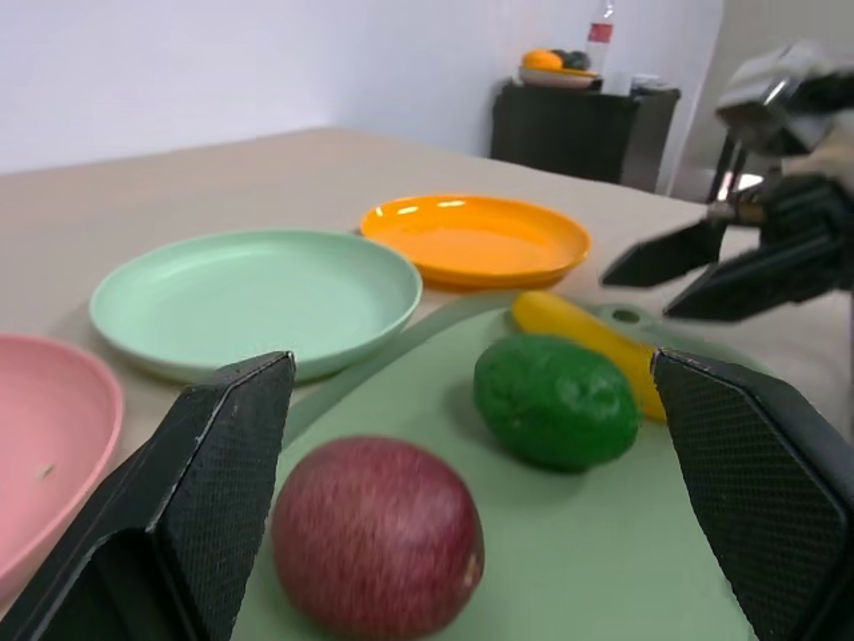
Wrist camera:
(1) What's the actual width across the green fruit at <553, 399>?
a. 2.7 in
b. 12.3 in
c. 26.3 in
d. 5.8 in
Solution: a
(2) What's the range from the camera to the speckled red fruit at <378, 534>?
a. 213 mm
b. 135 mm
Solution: b
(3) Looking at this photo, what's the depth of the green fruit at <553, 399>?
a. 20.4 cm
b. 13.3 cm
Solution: a
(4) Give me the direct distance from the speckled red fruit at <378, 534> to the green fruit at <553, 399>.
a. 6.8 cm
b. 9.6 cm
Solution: b
